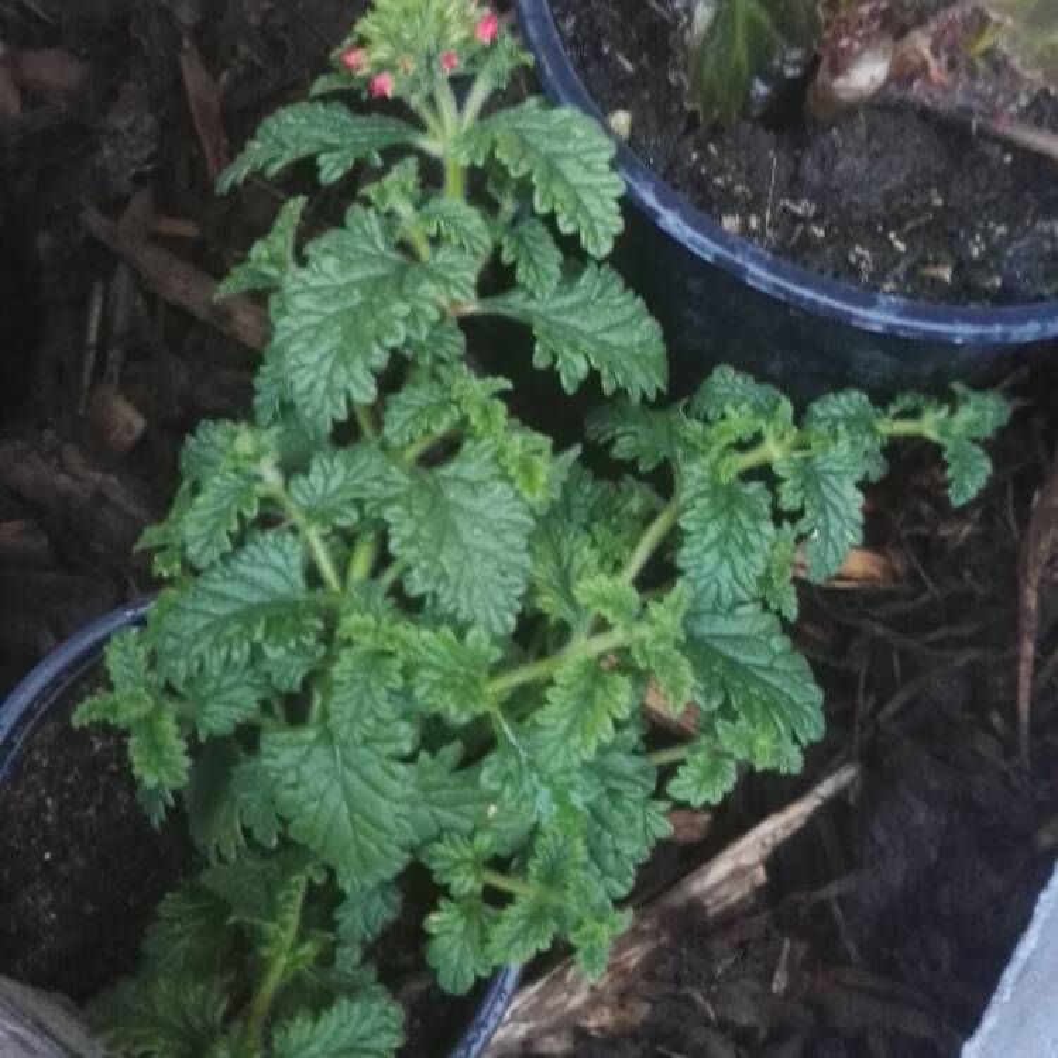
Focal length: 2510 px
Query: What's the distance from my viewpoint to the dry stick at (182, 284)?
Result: 30.2 inches
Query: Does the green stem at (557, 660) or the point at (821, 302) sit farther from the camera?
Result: the point at (821, 302)
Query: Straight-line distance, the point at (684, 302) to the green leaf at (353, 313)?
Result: 6.8 inches
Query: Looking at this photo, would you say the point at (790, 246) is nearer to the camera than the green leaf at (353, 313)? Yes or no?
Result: no
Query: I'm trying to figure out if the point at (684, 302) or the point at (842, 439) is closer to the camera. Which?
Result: the point at (842, 439)
